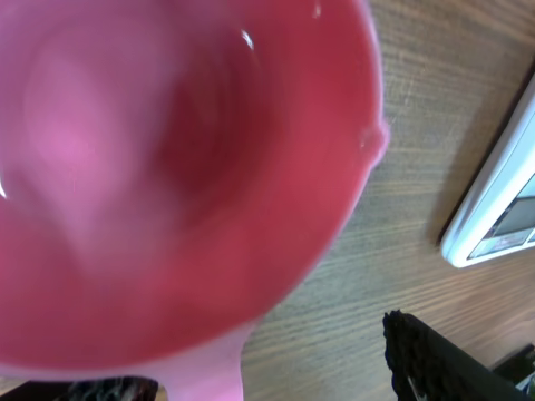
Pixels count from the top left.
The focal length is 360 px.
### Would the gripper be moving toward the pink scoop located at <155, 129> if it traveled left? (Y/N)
Y

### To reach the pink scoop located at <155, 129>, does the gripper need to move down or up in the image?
up

